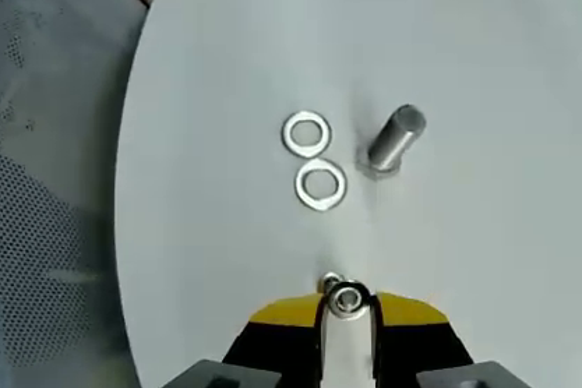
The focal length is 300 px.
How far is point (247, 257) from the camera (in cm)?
18.0
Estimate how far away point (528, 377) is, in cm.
17.2
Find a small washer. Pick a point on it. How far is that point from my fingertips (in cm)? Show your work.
Where the fingertips would meet: at (361, 286), depth ≈ 12.8 cm
Small washer: at (304, 116), depth ≈ 21.7 cm
Forward = object depth − fingertip depth = 21.7 − 12.8 = 8.9 cm
Right of the fingertips ≈ -3.5 cm
Down from the fingertips ≈ -9.2 cm
Total distance = √(forward² + right² + down²) = √(8.9² + (-3.5)² + (-9.2)²) = 13.3 cm
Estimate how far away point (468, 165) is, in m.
0.227
